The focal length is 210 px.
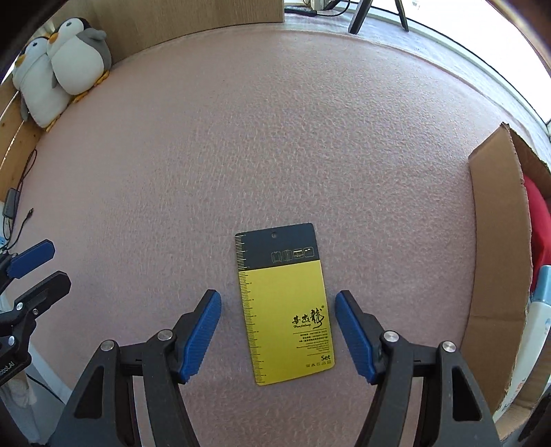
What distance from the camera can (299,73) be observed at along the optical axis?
16.1 cm

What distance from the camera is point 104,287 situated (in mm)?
129

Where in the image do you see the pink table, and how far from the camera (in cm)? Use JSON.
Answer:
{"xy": [276, 138], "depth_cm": 14.4}

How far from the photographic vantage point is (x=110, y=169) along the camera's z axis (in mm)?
154

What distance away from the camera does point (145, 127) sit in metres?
0.161

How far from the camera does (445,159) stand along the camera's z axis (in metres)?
0.132

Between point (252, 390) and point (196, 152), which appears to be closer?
point (252, 390)

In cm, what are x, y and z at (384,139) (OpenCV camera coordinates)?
(8.5, -7.9, 13.9)

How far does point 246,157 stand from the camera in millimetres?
142

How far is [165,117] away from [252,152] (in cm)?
10.8

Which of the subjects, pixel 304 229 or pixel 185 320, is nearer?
pixel 185 320

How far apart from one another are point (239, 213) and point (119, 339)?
14.0 cm

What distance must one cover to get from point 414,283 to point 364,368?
0.262 ft

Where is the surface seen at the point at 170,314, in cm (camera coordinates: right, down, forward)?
(-7.0, 5.0, 12.2)

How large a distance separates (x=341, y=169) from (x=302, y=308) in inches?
3.71

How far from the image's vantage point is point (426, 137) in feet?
0.453

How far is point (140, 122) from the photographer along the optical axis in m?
0.164

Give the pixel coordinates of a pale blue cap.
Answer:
(542,287)

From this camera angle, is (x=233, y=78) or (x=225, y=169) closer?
(x=225, y=169)
